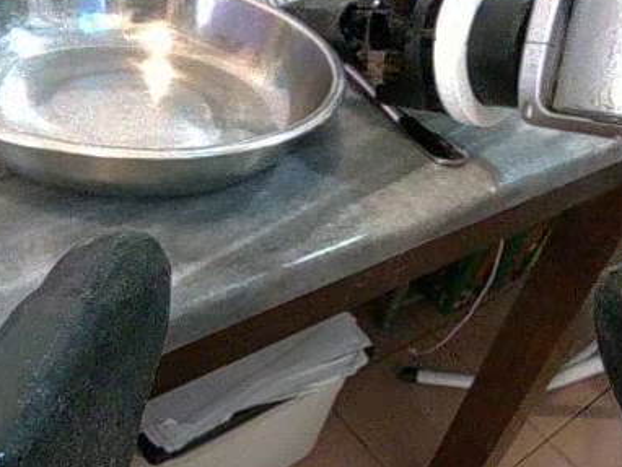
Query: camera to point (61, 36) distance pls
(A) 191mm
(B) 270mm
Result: B
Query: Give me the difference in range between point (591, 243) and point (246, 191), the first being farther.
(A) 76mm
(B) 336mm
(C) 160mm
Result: B
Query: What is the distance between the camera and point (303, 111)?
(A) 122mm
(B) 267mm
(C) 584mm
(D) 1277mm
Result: B
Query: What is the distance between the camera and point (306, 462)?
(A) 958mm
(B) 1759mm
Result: A
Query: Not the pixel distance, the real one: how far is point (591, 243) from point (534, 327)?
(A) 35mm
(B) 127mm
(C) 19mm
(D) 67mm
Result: B
